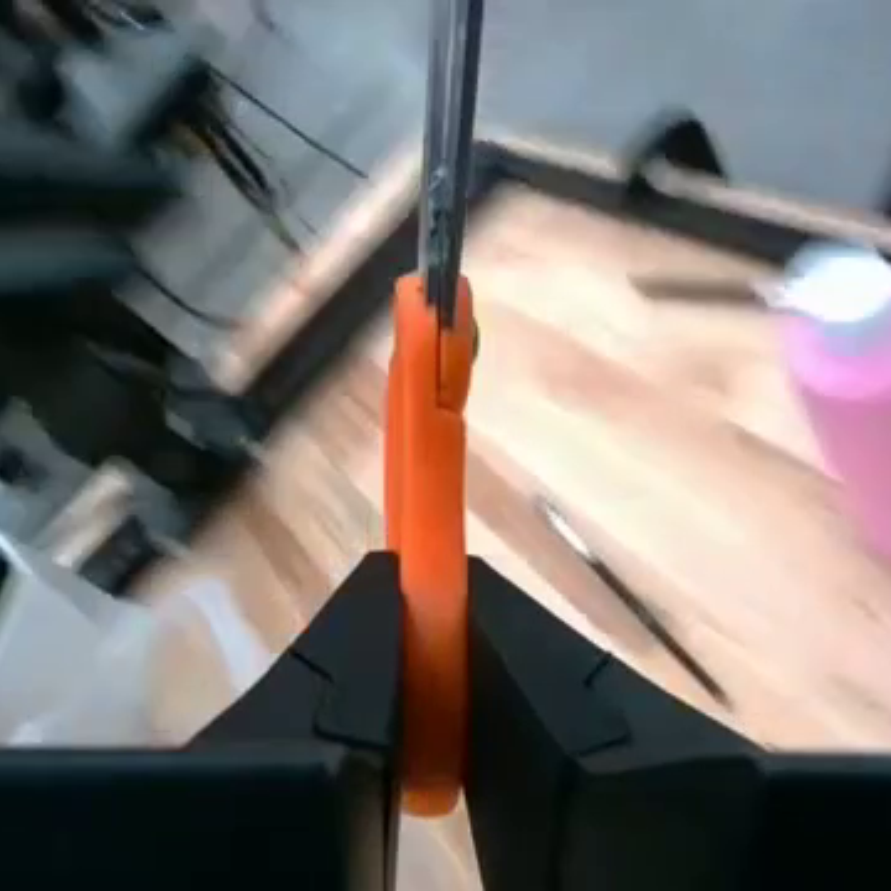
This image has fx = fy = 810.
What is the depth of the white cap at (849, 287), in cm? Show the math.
Actual span ≈ 2.7 cm
Endpoints: (820, 327), (874, 254)
Span in the image = √((874 - 820)² + (327 - 254)²) = 91 px
Distance from the camera = focal length × actual span / span in the image = 810 × 2.7 / 91 = 24.0 cm
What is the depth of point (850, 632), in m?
0.35
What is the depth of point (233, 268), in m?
2.93
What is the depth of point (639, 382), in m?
0.49
